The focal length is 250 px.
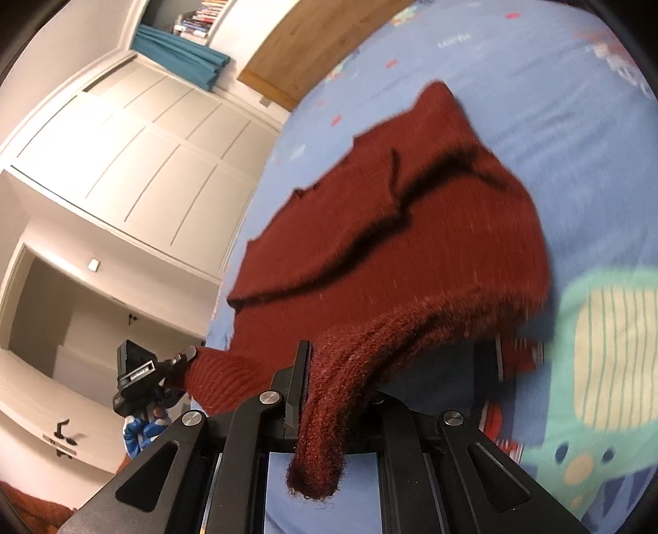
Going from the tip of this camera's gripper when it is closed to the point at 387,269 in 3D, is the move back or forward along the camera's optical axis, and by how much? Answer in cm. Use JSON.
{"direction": "forward", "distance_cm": 8.4}

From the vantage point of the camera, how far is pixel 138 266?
125.2 centimetres

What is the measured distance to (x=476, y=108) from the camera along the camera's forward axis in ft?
0.66

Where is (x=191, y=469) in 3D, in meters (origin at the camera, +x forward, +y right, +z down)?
(0.044, -0.034, 0.048)

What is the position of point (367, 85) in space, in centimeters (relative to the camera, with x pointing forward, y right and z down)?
(51.9, 11.4, -51.6)

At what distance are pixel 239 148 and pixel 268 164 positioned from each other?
26.55 inches

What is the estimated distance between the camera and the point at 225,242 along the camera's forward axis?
1.30m

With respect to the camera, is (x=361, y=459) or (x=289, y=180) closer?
(x=361, y=459)

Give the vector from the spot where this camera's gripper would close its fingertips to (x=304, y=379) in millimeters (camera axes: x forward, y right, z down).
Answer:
(-40, -9, 0)

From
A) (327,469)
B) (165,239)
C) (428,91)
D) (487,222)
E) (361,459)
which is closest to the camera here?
(327,469)

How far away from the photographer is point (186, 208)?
3.930 ft

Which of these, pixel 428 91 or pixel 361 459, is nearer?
pixel 361 459

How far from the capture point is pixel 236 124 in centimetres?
154.6

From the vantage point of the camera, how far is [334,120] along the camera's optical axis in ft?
1.90

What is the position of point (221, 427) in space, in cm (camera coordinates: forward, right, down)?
(6.6, -3.3, 4.6)

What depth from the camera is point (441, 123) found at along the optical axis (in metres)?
0.19

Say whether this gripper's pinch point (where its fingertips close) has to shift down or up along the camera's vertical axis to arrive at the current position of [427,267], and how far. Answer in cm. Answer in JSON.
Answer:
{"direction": "up", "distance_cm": 4.7}

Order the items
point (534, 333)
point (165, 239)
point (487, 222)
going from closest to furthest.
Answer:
point (534, 333) < point (487, 222) < point (165, 239)

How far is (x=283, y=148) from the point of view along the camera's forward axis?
0.96m

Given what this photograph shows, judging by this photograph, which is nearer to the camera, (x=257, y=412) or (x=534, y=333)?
(x=257, y=412)

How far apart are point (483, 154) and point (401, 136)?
4.73 inches

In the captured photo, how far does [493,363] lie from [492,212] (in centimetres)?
9.9

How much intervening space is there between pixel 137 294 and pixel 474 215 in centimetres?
178.2

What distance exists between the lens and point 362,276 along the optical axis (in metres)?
0.23

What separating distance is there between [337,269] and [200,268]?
111.5cm

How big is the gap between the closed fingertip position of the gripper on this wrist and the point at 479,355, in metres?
0.10

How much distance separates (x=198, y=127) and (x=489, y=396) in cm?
190.4
